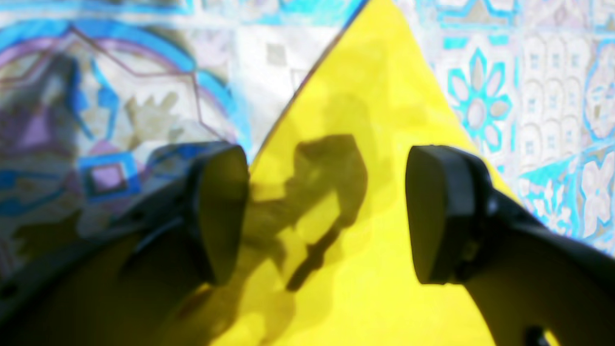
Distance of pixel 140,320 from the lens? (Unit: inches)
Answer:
Approximately 3.0 inches
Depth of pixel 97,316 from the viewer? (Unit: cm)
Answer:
Approximately 6.4 centimetres
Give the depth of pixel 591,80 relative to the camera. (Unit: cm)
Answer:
Approximately 25.8 centimetres
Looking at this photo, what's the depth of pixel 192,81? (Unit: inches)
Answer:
Approximately 4.5 inches
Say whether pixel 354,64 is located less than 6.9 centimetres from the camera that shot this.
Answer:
No
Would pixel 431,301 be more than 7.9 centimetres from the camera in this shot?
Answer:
Yes
